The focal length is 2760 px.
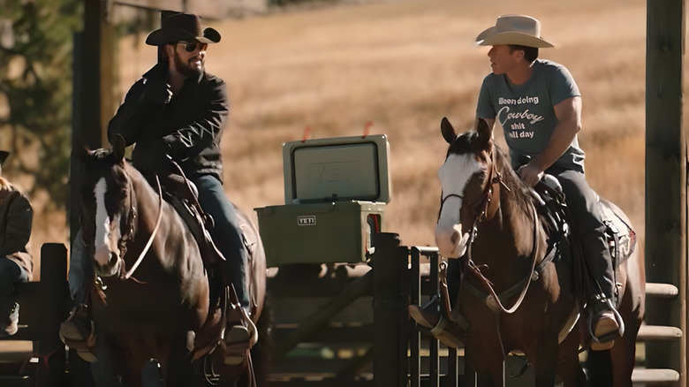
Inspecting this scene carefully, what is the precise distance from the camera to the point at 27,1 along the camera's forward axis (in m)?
56.7

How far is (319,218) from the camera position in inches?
792

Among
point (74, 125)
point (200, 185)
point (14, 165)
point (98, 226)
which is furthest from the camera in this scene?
point (14, 165)

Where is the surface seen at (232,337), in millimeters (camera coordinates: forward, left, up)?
(16844, 681, -875)

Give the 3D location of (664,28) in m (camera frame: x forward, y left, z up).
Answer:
(22.08, -2.56, 1.32)

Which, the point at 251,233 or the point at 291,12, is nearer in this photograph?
the point at 251,233

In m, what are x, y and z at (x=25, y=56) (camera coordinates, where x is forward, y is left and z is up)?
(58.22, 6.73, 2.89)

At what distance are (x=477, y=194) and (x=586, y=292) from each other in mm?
2138

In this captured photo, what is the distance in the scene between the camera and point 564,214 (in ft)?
55.8

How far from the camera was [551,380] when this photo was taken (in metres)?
16.2

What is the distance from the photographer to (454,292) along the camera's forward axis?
16.7 m

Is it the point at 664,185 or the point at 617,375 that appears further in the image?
the point at 664,185

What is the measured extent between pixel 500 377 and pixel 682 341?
6623 millimetres

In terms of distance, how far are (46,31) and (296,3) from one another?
36.3 metres

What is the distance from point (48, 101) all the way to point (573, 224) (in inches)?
1684

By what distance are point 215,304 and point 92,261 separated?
2.32 meters

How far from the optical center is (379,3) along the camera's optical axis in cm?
2169

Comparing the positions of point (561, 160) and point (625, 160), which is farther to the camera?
point (625, 160)

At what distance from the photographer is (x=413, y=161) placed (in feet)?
256

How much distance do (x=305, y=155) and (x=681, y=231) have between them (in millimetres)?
3398

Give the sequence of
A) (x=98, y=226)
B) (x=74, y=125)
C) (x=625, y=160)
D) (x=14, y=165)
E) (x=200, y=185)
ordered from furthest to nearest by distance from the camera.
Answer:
(x=625, y=160) > (x=14, y=165) > (x=74, y=125) > (x=200, y=185) > (x=98, y=226)

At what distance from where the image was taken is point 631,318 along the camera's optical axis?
731 inches

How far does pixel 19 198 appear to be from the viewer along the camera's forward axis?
19.6 meters
